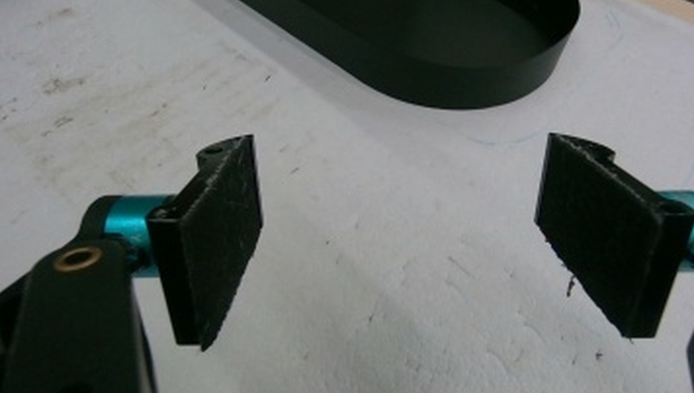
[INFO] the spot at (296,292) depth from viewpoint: 17.2 cm
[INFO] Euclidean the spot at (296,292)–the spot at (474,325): 7.1 cm
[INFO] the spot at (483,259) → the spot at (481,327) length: 3.0 cm
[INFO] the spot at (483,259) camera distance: 18.0 cm
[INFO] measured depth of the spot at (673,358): 15.6 cm
